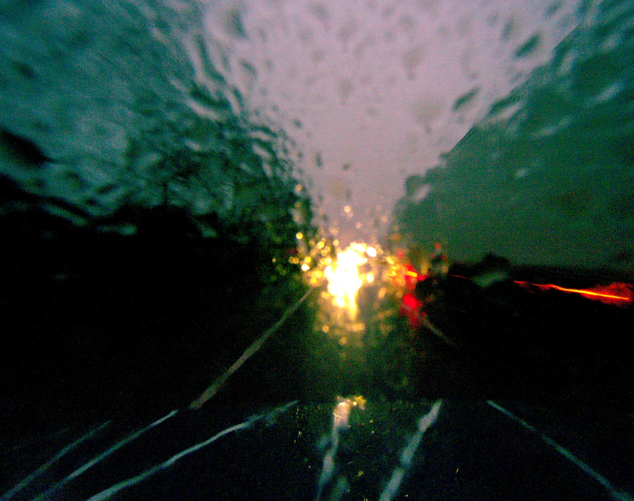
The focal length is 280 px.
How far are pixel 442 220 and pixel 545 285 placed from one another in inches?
157

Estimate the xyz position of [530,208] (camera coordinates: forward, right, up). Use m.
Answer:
(3.47, 2.82, 0.55)

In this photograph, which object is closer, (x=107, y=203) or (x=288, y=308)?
(x=288, y=308)

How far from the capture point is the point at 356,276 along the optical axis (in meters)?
21.1

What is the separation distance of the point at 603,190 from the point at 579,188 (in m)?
0.25

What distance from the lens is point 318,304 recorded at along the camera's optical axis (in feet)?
32.1

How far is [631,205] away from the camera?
86.1 inches

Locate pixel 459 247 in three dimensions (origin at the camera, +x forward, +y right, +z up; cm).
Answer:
(579, 307, 5)

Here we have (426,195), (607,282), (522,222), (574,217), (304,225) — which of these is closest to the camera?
(607,282)

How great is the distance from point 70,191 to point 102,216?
14.4 feet

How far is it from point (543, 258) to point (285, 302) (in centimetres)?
953

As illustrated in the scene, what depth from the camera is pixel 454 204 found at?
6180 mm

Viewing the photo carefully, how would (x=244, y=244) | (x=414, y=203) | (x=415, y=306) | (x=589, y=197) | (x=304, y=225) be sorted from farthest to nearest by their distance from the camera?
(x=304, y=225) > (x=244, y=244) > (x=414, y=203) > (x=415, y=306) > (x=589, y=197)

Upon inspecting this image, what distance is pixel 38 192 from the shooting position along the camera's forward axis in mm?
8445

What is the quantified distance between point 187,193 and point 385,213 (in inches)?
681

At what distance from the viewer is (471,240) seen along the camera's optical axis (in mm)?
5283

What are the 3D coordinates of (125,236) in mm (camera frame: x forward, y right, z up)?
(13176, -8134, 595)

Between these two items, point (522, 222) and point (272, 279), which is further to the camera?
point (272, 279)

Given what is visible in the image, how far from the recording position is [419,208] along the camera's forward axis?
9.31 m

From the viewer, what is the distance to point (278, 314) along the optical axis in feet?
29.3

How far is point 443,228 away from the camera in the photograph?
6.88 metres

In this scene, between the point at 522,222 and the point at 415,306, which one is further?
the point at 415,306

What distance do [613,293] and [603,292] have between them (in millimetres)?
100
